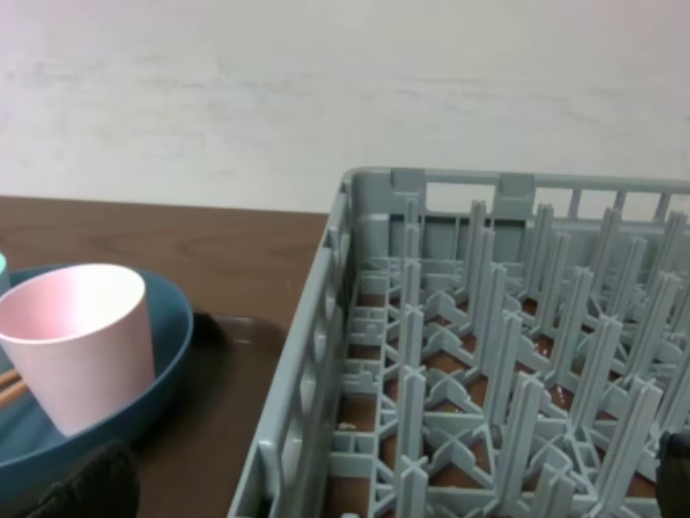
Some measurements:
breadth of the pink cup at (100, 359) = 7.2 centimetres
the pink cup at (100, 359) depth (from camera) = 26.8 centimetres
